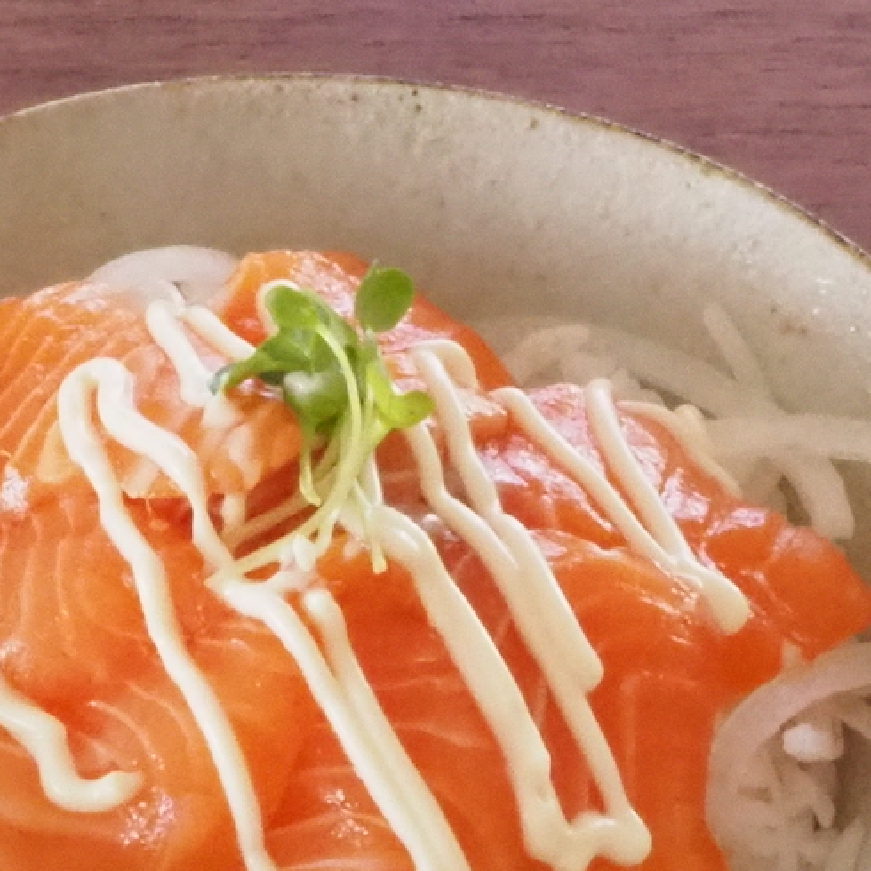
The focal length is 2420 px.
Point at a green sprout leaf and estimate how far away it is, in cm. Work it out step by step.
Position in the image: (333, 388)
Edge pixels: (322, 548), (372, 267)
Apparent size = sqrt((372 - 322)^2 + (548 - 267)^2) = 285 px
Real size ≈ 3.1 cm
Distance = focal length * real size / apparent size = 2420 * 3.1 / 285 = 26.3 cm
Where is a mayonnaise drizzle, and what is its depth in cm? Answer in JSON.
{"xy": [196, 697], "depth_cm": 25.5}
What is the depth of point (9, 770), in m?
0.264
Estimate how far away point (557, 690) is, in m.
0.261
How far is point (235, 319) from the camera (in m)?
0.289
